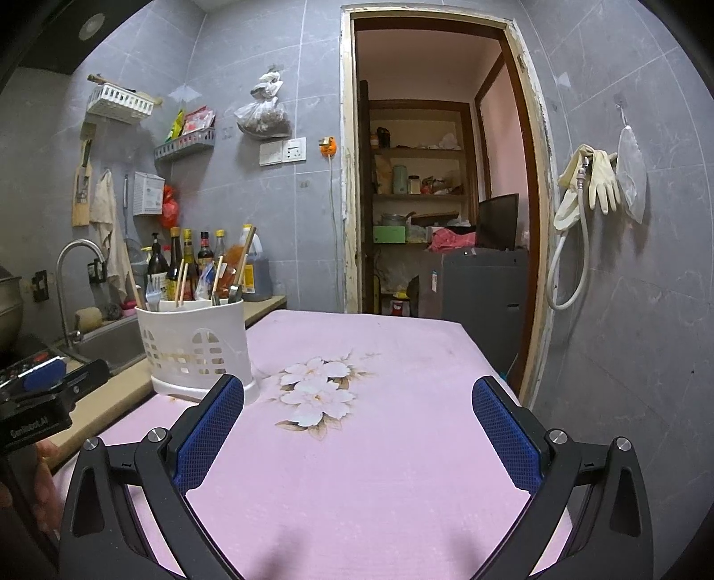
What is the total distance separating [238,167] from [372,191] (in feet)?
4.330

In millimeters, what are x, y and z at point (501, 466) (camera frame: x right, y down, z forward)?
(136, 155, 191)

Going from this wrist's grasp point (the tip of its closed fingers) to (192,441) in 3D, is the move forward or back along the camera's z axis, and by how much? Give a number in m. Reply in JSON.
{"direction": "back", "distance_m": 0.065}

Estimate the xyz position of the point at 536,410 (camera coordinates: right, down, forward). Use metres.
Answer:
(0.768, 0.472, 0.897)

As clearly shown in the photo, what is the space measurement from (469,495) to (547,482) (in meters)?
0.176

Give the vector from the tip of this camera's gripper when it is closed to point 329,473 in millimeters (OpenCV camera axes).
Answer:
(-23, 120, 79)

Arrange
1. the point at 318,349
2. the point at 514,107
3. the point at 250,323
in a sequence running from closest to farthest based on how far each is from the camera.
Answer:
1. the point at 318,349
2. the point at 250,323
3. the point at 514,107

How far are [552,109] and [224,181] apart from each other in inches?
50.61

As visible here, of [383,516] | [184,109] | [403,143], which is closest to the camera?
[383,516]

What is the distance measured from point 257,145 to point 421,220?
4.813 feet

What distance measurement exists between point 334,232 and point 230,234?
1.279 feet

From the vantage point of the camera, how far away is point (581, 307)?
2.380 feet

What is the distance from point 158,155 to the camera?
773mm

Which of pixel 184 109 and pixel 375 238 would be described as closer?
pixel 184 109

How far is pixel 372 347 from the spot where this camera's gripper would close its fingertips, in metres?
0.364

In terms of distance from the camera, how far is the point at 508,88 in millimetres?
1043

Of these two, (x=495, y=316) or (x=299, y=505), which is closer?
(x=299, y=505)

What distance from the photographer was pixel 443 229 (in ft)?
6.113

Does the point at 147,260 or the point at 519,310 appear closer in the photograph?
the point at 147,260

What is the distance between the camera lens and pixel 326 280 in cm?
91.3

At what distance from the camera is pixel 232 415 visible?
9.3cm

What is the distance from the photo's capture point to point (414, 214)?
6.140ft

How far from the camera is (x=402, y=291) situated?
2101mm

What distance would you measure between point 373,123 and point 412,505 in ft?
7.910

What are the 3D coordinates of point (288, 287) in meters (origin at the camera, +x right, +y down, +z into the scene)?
(-0.227, -0.038, 0.932)

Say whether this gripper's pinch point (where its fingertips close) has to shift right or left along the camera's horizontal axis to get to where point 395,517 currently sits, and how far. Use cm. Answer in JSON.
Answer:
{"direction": "right", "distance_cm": 3.0}

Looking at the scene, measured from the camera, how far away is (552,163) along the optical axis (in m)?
0.704
